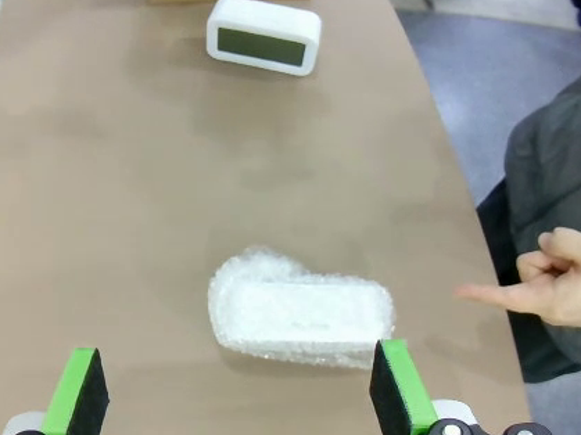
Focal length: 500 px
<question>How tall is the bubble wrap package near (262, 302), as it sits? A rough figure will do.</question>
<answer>3 inches</answer>
